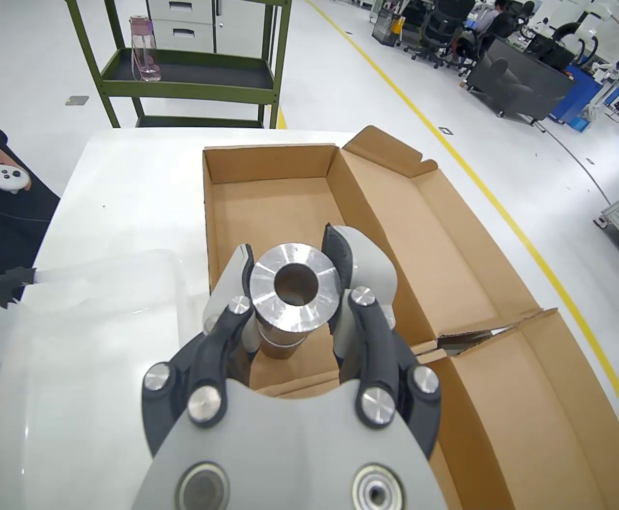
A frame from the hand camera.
- Quick one: depth of the surface at (312, 88)?
- 191.9 cm.
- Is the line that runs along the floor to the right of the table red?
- No, the line on the floor is yellow.
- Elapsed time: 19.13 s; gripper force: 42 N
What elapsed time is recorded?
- 19.13 s
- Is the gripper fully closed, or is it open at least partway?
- The gripper is partly open, with its fingers on either side of a metal cylinder.
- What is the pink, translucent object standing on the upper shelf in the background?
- A water bottle.
